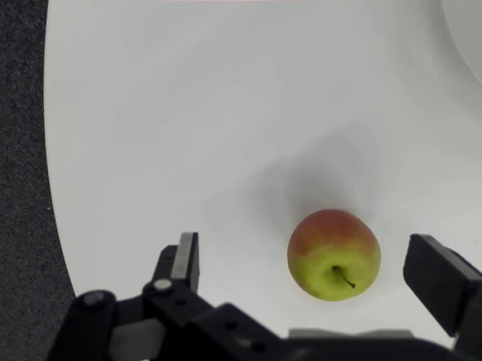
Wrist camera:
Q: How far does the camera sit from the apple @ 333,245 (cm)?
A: 26.0cm
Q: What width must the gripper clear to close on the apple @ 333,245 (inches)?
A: 2.5in
